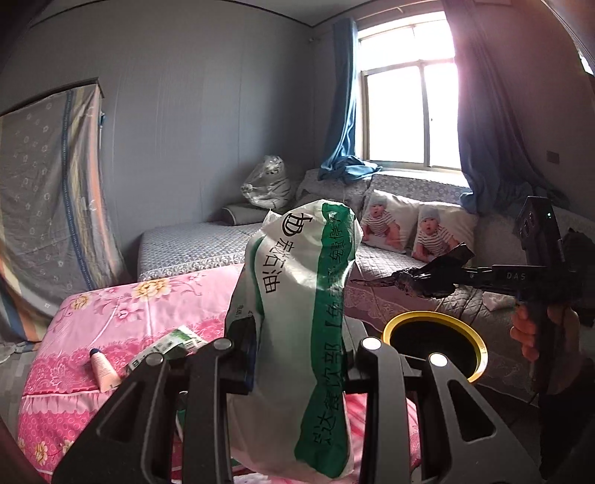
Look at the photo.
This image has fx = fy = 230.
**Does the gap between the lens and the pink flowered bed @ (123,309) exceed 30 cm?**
Yes

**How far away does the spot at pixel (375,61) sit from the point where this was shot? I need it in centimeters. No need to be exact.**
178 cm

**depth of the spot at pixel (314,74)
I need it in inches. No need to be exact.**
90 in

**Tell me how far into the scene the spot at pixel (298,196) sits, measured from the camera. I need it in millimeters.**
2256 mm

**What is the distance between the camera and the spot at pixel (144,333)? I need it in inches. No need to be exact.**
15 in

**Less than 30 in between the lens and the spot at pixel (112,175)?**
No

